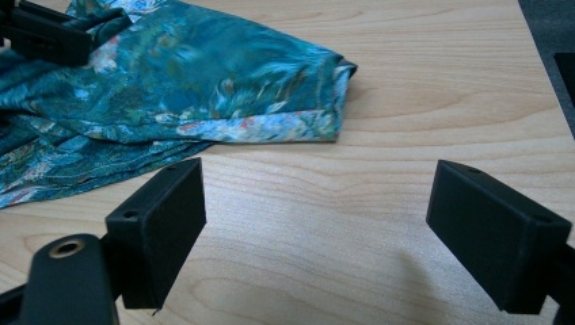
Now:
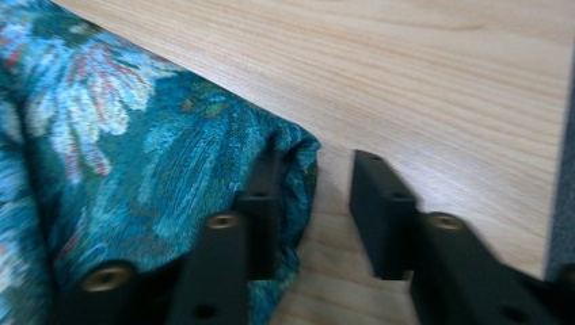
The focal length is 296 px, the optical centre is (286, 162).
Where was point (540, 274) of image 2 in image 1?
[561, 111]
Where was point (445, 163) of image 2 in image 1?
[462, 74]
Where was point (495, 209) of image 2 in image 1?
[509, 87]
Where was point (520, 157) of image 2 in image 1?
[512, 60]
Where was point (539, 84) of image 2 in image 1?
[504, 25]
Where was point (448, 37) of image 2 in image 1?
[432, 18]
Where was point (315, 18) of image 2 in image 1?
[339, 29]
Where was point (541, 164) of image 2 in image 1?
[529, 60]
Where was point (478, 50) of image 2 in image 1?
[455, 19]
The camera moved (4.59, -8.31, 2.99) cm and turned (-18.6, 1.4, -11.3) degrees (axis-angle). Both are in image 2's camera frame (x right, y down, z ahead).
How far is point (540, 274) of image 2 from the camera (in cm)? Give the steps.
In image 1: (561, 111)
Lens distortion: small
Without the rotation = (561, 111) rotated by (18.6, -1.4, 11.3) degrees = (584, 67)
Parallax in y = 67 - 274 = -207 px
Pixels from centre = 67 - 162 = -95 px
Depth = (focal length · move down - pixels from centre · move ahead) / parallax = (296 · (-8.31) - (-95) · 2.99) / (-207) = (-2459.76 - (-284.05)) / (-207) = -2175.71 / (-207) = 10.5 cm
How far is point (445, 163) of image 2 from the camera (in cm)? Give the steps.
In image 1: (462, 74)
Lens distortion: small
Without the rotation = (462, 74) rotated by (18.6, -1.4, 11.3) degrees = (503, 1)
Parallax in y = 1 - 163 = -162 px
Pixels from centre = 1 - 162 = -161 px
Depth = (focal length · move down - pixels from centre · move ahead) / parallax = (296 · (-8.31) - (-161) · 2.99) / (-162) = (-2459.76 - (-481.39)) / (-162) = -1978.37 / (-162) = 12.2 cm
